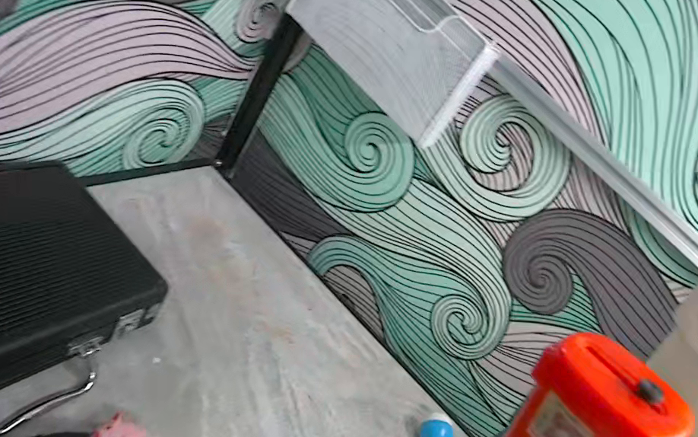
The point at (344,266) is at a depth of 89.9 centimetres.
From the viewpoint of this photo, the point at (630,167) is 65.2 centimetres away.
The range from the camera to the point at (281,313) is 73.6 centimetres.
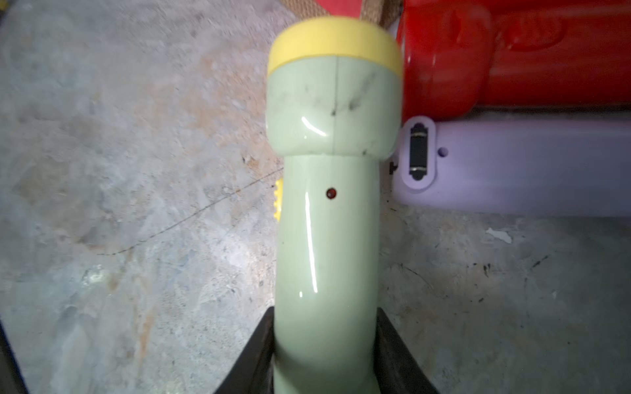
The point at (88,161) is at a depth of 17.4 centimetres.
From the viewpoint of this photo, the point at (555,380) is 10.0 centimetres away.
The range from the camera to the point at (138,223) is 15.6 centimetres.
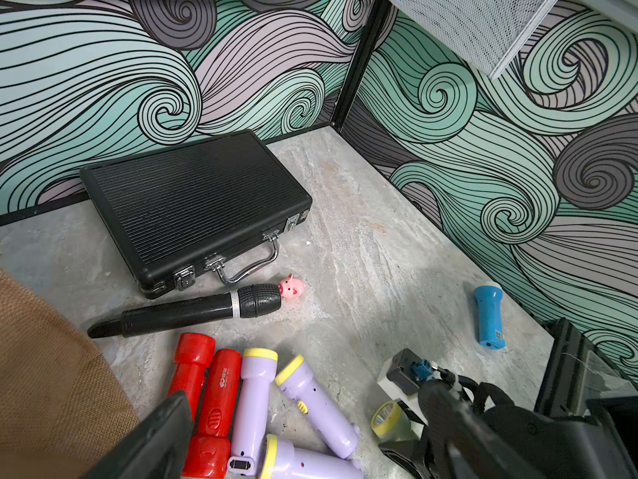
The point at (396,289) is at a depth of 51.5 centimetres.
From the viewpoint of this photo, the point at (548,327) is 64.4 centimetres away.
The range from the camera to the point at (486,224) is 66.0 centimetres.
